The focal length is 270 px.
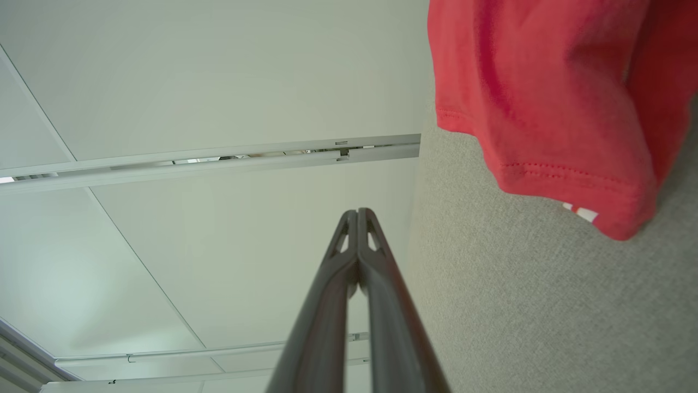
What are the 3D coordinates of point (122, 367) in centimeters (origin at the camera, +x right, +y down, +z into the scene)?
(-118.1, 89.9, 133.5)

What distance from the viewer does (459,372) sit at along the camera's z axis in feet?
1.011

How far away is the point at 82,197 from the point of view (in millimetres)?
772

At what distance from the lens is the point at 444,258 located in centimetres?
33.9

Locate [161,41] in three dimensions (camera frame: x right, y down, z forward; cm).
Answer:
(-43.1, -35.1, 60.1)

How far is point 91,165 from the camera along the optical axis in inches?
28.83

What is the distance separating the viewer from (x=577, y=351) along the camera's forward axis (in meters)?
0.157

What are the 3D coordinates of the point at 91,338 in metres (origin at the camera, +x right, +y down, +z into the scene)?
(-1.201, 0.669, 1.186)

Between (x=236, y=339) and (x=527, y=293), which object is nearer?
(x=527, y=293)

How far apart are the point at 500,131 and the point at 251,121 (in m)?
0.705

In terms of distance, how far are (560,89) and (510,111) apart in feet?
0.087

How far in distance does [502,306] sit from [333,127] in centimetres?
61.6

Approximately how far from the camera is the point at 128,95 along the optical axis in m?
0.650

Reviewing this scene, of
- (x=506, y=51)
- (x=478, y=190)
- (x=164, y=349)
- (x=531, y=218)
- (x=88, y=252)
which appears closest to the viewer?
(x=506, y=51)

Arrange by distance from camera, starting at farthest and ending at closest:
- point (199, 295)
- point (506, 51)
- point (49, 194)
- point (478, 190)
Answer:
point (199, 295) → point (49, 194) → point (478, 190) → point (506, 51)

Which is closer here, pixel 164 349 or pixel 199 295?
pixel 199 295

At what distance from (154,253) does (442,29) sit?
1142 millimetres

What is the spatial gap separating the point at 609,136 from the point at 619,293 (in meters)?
0.095

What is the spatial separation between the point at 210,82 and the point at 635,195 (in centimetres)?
77.2

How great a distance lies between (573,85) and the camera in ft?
0.282

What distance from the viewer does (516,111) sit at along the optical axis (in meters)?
0.115

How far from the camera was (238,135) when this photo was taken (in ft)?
2.434

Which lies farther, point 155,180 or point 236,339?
point 236,339
